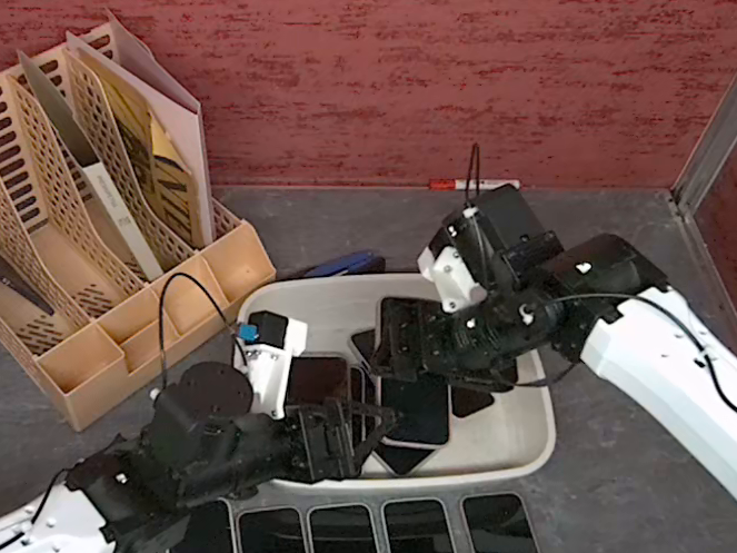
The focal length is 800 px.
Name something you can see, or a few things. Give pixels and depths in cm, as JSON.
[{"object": "gold patterned folder", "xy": [169, 151], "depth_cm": 92.8}, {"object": "blue pen", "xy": [362, 259], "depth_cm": 112.6}]
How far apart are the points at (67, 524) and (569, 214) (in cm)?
92.6
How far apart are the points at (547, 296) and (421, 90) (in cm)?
63.9
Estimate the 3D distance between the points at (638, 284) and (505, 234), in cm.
10.5
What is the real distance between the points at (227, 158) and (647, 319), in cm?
80.1
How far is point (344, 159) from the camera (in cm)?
123.3
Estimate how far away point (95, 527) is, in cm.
56.0
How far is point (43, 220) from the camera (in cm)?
116.2
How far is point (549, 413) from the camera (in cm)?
90.8
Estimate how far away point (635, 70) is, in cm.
110.7
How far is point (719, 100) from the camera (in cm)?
113.7
